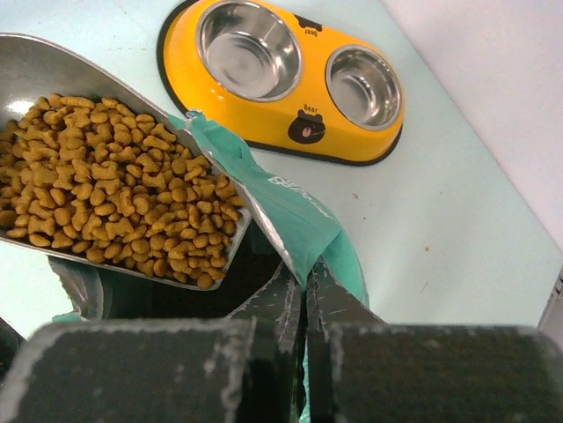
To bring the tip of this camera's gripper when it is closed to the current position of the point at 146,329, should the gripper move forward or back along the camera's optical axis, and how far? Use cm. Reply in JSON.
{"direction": "back", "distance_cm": 11.3}

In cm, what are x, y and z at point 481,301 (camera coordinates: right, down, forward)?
(34.0, 15.3, 61.7)

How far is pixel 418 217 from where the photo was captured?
0.60 m

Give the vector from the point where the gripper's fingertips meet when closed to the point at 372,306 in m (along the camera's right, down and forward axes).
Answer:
(0.120, 0.116, 0.379)

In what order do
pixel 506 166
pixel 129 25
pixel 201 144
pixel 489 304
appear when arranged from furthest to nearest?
pixel 506 166 → pixel 489 304 → pixel 129 25 → pixel 201 144

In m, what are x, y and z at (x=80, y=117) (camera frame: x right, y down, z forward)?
(-0.084, -0.039, 0.164)

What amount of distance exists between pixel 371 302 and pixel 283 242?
452 millimetres

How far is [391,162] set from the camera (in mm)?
595

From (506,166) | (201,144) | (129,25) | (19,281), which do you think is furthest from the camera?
(506,166)

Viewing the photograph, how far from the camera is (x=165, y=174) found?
160mm

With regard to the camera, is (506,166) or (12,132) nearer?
(12,132)

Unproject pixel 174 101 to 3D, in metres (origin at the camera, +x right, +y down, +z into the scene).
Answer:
(-0.129, -0.134, 0.471)

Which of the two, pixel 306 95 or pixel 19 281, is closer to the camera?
pixel 19 281

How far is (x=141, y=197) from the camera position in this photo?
0.507ft

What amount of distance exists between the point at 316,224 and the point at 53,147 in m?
0.12

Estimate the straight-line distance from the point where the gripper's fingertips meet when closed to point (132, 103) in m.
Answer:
0.10

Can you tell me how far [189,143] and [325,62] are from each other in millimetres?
414

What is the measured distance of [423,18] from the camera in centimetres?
63.1

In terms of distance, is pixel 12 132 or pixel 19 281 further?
pixel 19 281

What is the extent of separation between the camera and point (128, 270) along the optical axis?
15.9 cm

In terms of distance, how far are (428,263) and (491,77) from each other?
33.3 centimetres

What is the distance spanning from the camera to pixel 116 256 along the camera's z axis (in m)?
0.16

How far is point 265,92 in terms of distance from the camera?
51.1 cm

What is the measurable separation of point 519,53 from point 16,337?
2.452 ft

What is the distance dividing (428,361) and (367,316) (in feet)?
0.17

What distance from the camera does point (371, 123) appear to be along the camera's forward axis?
56.5 centimetres

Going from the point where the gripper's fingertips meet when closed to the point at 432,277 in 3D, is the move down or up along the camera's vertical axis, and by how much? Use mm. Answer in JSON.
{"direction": "down", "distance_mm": 86}
